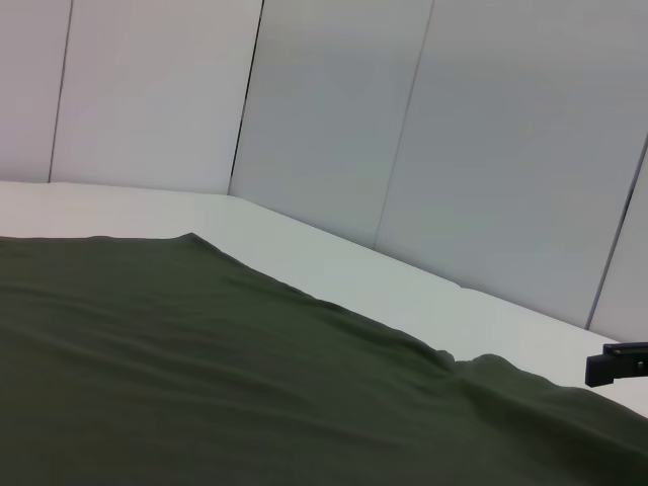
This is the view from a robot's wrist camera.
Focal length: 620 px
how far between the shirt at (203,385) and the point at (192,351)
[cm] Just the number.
5.5
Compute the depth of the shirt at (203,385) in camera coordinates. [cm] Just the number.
43.1
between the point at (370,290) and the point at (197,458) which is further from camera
point at (370,290)
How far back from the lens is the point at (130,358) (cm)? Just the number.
45.0
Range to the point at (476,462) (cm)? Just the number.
40.6
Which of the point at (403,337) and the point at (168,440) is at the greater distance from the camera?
point at (403,337)
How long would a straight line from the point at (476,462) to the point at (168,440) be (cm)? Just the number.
19.7
